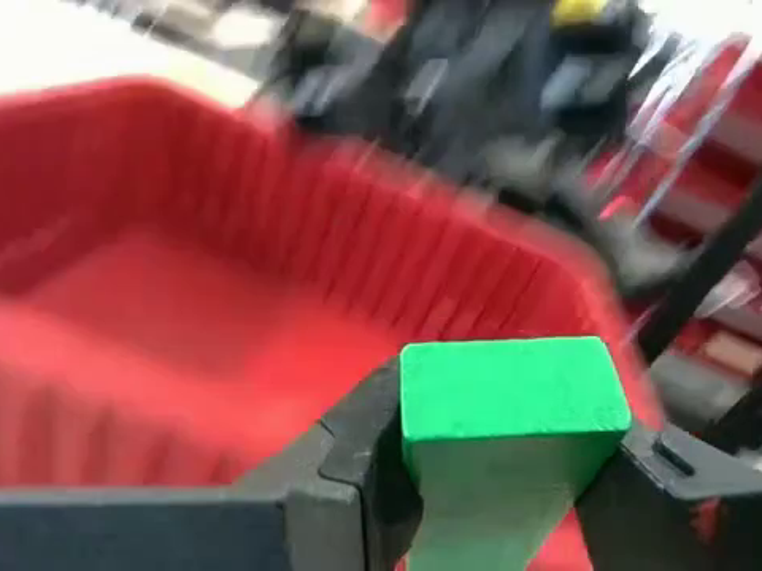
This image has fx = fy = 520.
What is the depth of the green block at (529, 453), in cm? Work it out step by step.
Real size ~ 3.1 cm
Opposite edges: (403, 459), (615, 450)
Size in the image = sqrt((615 - 403)**2 + (459 - 450)**2) = 212 px
Distance = focal length * real size / size in the image = 520 * 3.1 / 212 = 7.6 cm
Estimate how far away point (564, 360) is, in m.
0.08
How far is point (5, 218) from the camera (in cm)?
39.8
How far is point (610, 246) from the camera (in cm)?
118.2
